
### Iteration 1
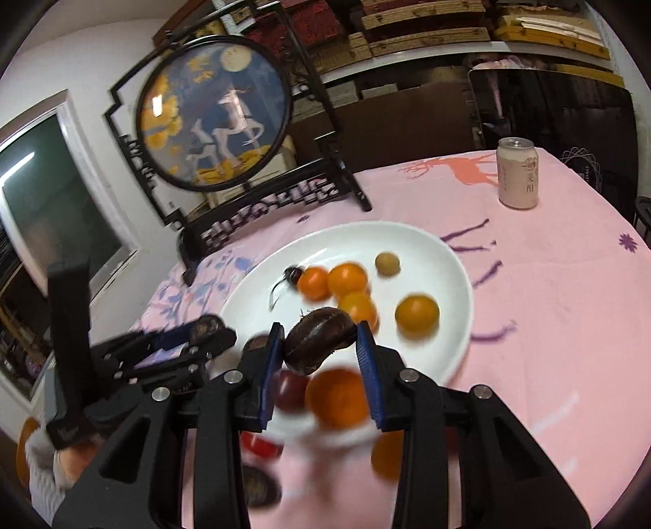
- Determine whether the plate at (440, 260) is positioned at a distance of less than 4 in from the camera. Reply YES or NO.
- NO

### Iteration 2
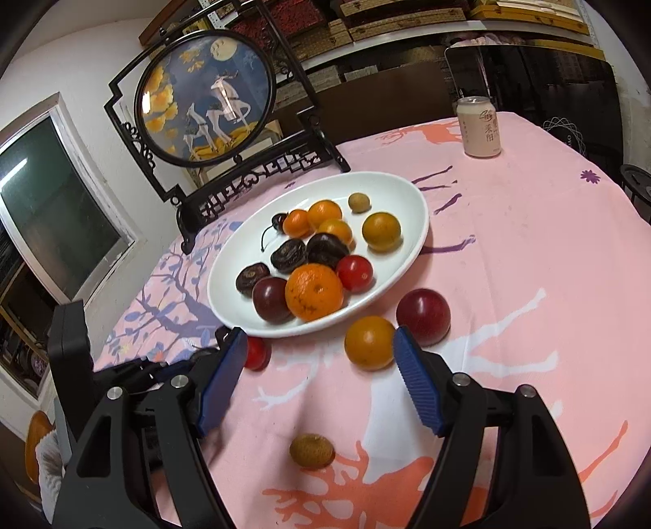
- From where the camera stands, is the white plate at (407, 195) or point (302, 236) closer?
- the white plate at (407, 195)
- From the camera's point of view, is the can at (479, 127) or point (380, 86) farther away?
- point (380, 86)
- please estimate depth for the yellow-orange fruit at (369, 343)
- 5.8 in

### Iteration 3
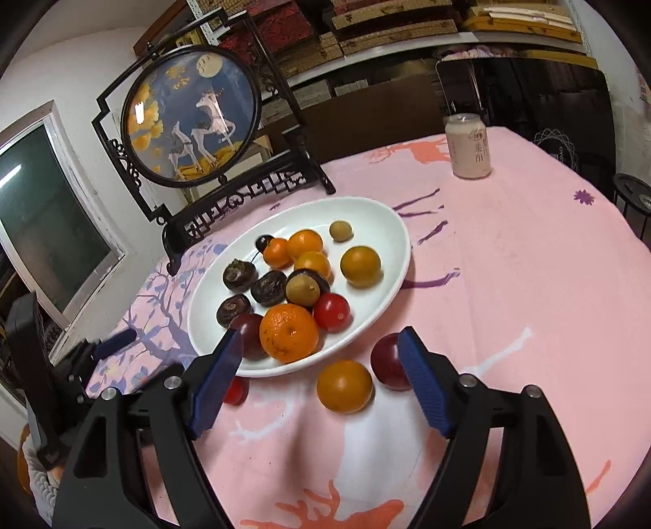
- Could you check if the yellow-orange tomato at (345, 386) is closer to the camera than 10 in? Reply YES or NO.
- YES
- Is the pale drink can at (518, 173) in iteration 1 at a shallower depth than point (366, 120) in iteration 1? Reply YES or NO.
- YES
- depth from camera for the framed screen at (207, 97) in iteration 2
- 14.6 in
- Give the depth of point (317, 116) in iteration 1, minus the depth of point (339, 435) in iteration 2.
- 33.9 in
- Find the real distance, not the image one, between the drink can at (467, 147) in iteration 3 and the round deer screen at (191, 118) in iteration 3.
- 19.0 in
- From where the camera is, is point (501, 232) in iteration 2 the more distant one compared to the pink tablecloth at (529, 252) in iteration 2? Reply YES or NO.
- YES
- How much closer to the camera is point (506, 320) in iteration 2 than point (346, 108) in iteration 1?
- 31.2 in
